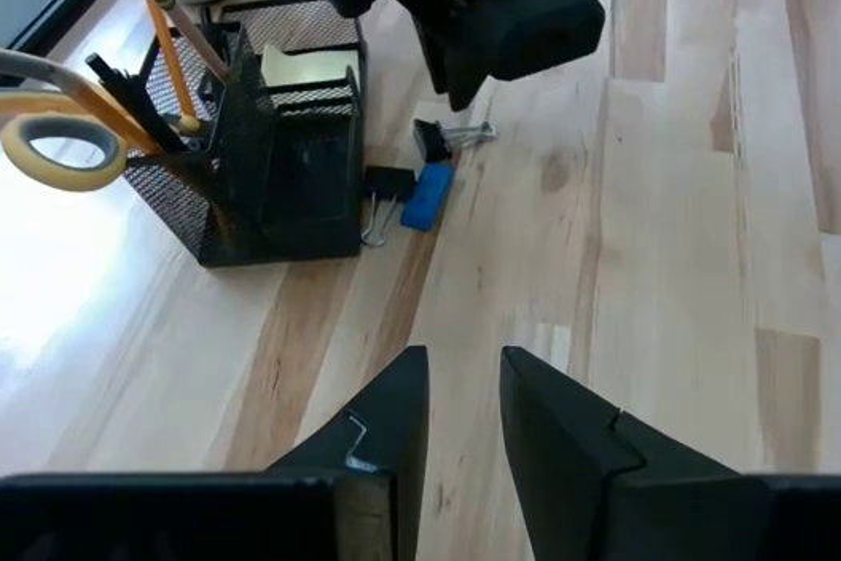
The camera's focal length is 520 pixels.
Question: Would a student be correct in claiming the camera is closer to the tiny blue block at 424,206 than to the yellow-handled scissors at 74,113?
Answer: no

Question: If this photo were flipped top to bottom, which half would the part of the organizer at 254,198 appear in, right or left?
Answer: left

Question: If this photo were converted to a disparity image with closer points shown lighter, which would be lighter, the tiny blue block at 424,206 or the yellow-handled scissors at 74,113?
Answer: the yellow-handled scissors

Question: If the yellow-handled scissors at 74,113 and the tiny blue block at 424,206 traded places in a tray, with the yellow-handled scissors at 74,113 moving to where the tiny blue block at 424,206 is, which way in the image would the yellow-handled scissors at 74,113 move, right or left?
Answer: right

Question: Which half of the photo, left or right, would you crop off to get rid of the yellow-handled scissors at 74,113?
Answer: left

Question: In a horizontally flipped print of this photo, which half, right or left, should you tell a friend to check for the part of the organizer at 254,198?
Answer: right

